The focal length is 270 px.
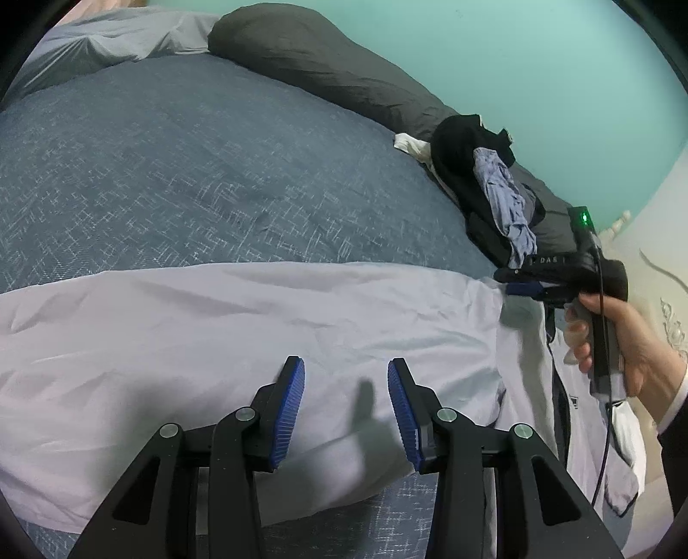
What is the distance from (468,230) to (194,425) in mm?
526

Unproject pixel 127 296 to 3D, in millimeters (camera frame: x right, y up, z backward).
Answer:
(-114, -1, -103)

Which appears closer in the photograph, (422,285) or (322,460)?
(322,460)

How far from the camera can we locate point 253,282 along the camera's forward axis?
0.491ft

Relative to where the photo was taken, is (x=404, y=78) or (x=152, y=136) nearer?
(x=152, y=136)

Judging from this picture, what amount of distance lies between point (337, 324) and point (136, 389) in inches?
4.85

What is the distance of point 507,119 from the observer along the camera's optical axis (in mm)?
712

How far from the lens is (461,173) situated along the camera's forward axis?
510 millimetres

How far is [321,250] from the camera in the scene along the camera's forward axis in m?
0.221

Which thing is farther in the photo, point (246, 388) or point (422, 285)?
point (422, 285)

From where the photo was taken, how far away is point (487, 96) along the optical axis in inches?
26.25

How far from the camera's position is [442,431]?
0.231ft

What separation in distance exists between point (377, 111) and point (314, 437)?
712mm

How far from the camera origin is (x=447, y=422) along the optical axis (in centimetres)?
7.2

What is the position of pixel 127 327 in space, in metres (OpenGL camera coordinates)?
(-0.109, -0.017, -0.098)

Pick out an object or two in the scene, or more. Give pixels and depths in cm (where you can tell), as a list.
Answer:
- bed (172, 172): 17.9 cm
- teal wall (516, 65)
- crumpled blue striped shirt (508, 202): 49.1 cm

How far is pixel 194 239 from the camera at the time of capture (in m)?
0.161

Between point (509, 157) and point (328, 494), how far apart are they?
779mm
